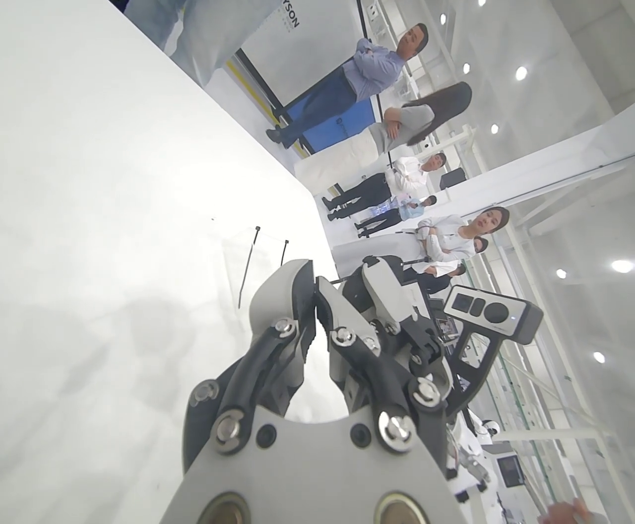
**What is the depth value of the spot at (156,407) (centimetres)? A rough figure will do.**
17 centimetres, roughly.

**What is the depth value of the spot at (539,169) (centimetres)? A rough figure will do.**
217 centimetres, roughly.

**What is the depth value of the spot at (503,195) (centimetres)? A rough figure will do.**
236 centimetres, roughly.

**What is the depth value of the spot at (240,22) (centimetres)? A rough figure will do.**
63 centimetres, roughly.

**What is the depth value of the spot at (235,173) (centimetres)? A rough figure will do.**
35 centimetres, roughly.

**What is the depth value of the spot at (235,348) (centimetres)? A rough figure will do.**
26 centimetres, roughly.

